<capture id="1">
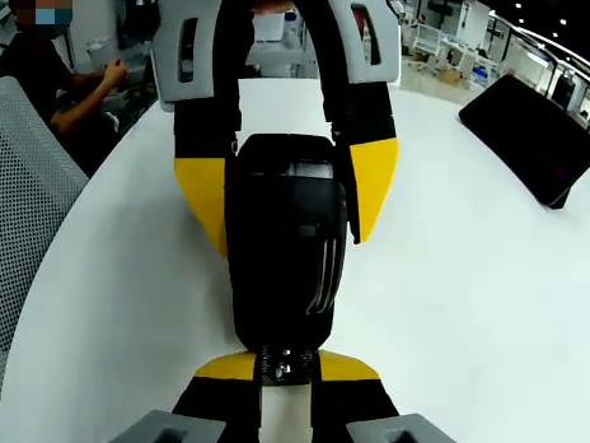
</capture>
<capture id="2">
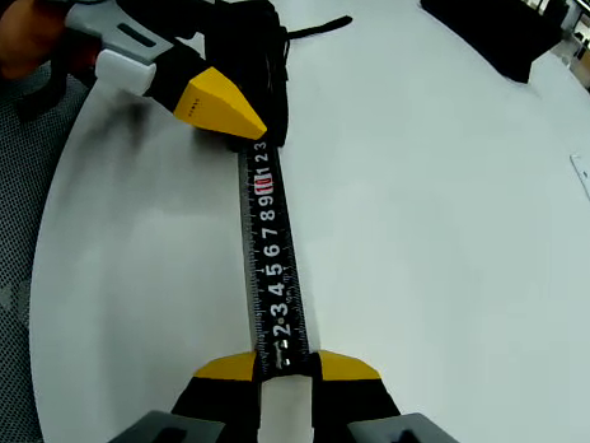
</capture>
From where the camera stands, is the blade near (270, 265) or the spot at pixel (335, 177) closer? The blade near (270, 265).
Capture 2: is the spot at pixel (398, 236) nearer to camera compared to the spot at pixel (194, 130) Yes.
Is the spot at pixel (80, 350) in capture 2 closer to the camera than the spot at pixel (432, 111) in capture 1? Yes.
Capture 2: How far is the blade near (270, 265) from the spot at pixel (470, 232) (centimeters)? About 13.3 cm.
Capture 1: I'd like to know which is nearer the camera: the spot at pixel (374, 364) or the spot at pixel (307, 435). The spot at pixel (307, 435).
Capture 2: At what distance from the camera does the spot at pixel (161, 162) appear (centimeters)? About 17.2 cm.
